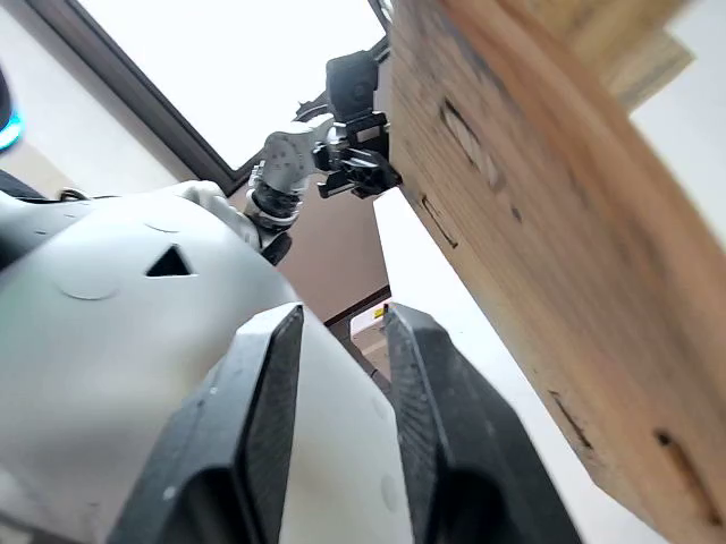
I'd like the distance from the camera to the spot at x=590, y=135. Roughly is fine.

0.07 m

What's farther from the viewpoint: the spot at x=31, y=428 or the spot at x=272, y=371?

The spot at x=31, y=428

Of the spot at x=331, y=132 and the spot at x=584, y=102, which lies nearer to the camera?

The spot at x=584, y=102

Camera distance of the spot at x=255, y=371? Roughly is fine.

0.07 m

